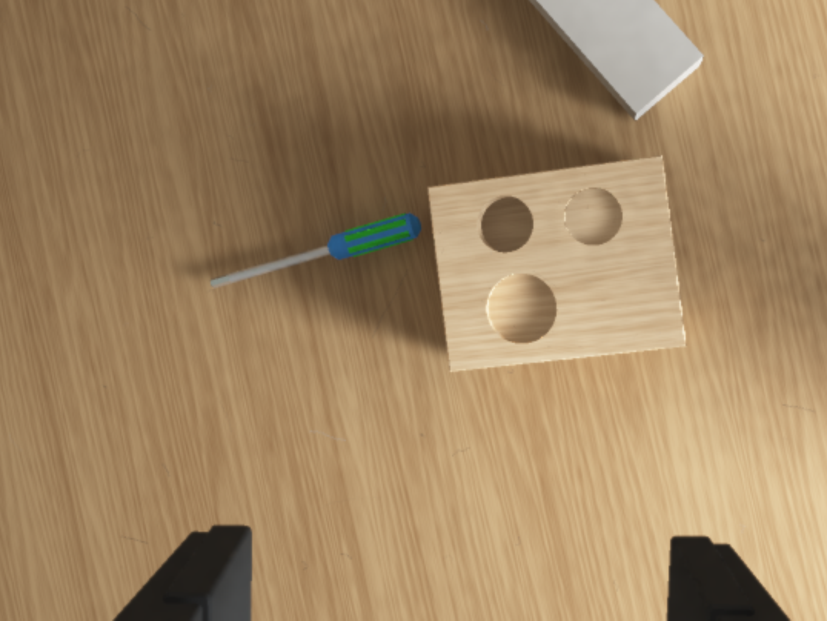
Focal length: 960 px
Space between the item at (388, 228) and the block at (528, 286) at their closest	1.2 cm
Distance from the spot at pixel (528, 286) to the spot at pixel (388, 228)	7.7 cm
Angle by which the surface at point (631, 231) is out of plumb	89 degrees
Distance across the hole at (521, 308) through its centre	3.0 cm
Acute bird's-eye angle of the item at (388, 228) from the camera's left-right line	16 degrees
